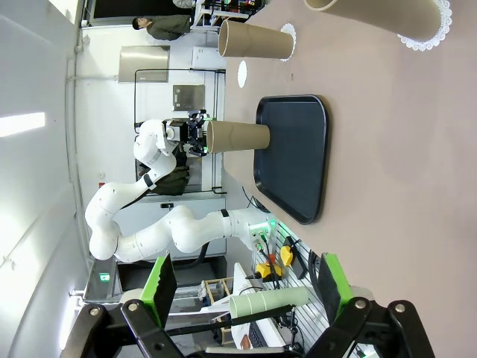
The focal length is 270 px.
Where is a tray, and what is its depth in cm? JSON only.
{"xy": [288, 168], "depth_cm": 62.3}
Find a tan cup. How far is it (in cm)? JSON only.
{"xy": [241, 40], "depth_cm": 50.3}
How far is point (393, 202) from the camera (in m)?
0.332
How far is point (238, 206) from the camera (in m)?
3.853
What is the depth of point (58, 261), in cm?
280.2
